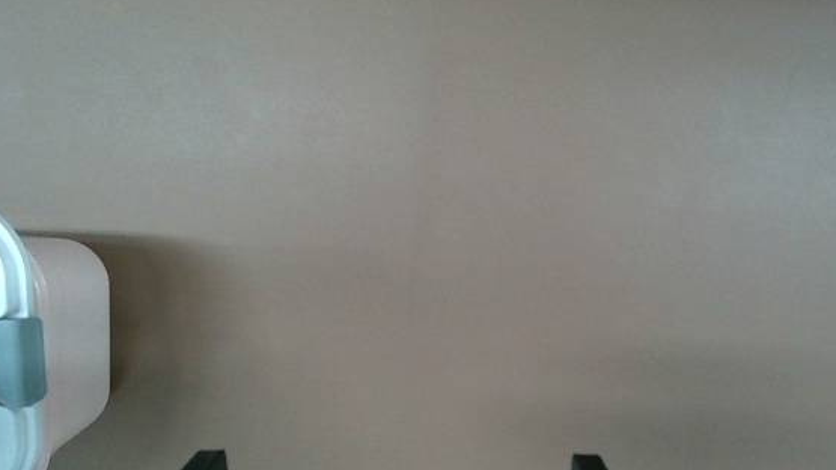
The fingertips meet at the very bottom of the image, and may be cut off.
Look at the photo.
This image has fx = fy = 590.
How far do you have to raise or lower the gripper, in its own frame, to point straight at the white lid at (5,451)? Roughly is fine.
Move the gripper 12 centimeters down.
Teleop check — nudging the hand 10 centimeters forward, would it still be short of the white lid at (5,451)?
yep
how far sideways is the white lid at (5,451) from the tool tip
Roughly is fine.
Probably 32 centimeters to the left.
